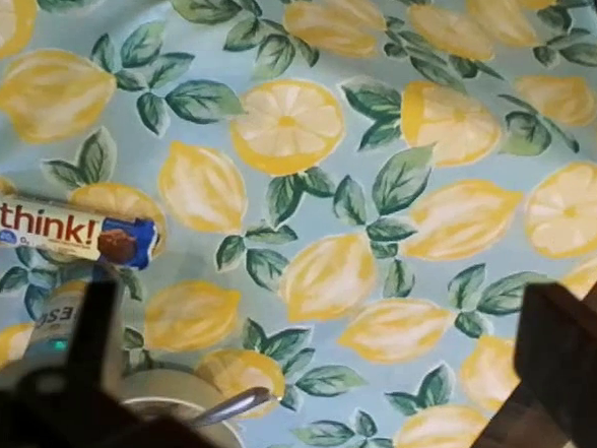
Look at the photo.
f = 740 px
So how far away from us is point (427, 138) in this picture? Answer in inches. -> 22
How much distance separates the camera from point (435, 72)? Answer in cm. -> 59
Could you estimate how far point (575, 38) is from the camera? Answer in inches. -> 28
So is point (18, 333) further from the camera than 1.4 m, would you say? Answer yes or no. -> no
